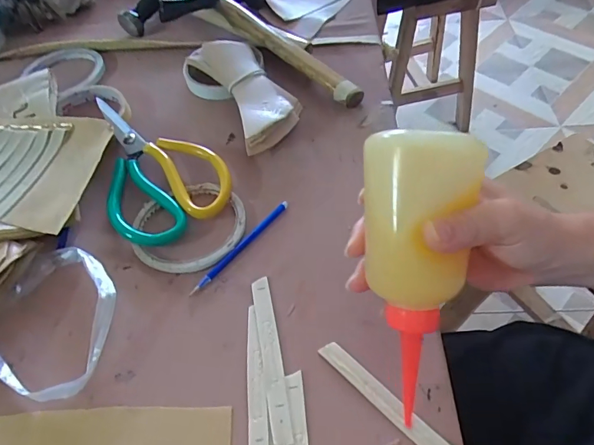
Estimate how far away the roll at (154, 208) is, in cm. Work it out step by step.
Edges: (132, 224), (246, 224)
Actual span across the line of sight ≈ 9.3 cm
Apparent span = 246 - 132 = 114 px
Focal length ≈ 440 px
Depth = focal length × actual span / apparent span = 440 × 9.3 / 114 = 35.9 cm
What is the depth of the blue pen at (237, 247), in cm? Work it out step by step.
Edges: (190, 295), (287, 202)
Actual span across the line of sight ≈ 10.7 cm
Apparent span = √((287 - 190)² + (295 - 202)²) = 134 px
Depth = focal length × actual span / apparent span = 440 × 10.7 / 134 = 35.1 cm
